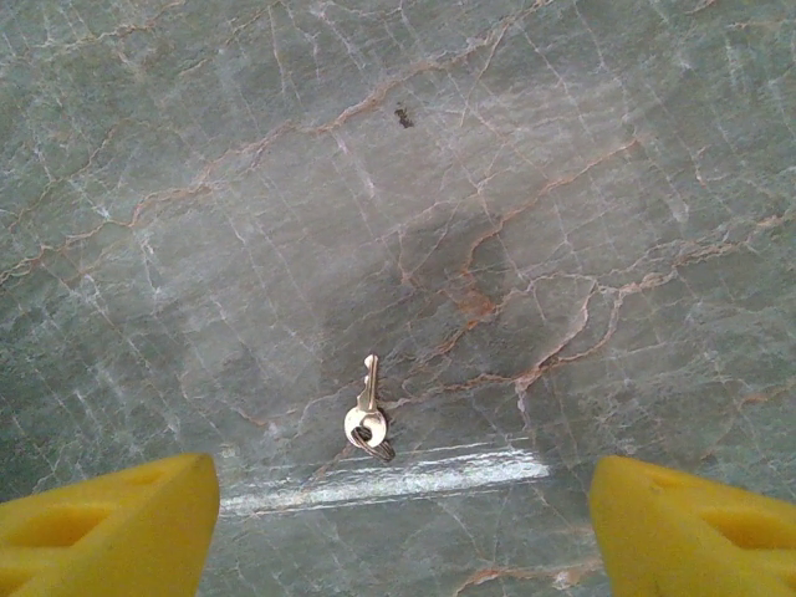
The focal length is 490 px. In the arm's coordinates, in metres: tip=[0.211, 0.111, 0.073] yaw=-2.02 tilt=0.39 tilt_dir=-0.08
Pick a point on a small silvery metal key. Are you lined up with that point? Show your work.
Small silvery metal key: pixel (367, 417)
Spot straight below the gripper: (432, 388)
Offset right in the picture ≈ -0.021 m
Offset up in the picture ≈ -0.010 m
Picture right, in the arm's axes = (cos(yaw), sin(yaw)) = (cos(-2.02), sin(-2.02)) = (-0.434, -0.901)
Picture up, in the arm's axes = (-sin(yaw), cos(yaw)) = (0.901, -0.434)
Move = offset right * picture right + offset up * picture up = -0.021 * (-0.434, -0.901) + (-0.010) * (0.901, -0.434) = (0.000, 0.023) m
Goal = tip + move = (0.211, 0.111) + (0.000, 0.023) = (0.211, 0.134) m
Length of the move = sqrt(0.000^2 + 0.023^2) = 0.023 m
Lined up (within 0.02 m)? 0.023 >= 0.02, so no
